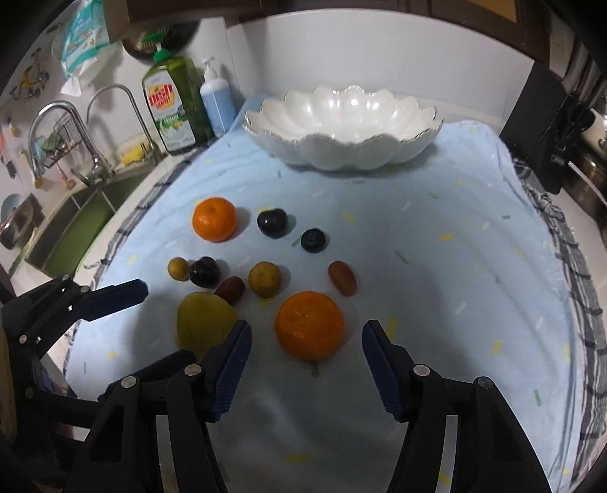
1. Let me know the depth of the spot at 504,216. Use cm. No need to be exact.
20
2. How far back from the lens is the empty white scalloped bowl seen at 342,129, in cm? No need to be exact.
35
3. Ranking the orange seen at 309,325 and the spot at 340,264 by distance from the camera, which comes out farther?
spot at 340,264
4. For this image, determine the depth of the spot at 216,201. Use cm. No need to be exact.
21
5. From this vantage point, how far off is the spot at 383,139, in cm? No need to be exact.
19
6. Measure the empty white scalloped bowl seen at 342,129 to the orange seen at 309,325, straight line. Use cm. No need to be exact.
35
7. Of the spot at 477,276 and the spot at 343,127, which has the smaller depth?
spot at 477,276
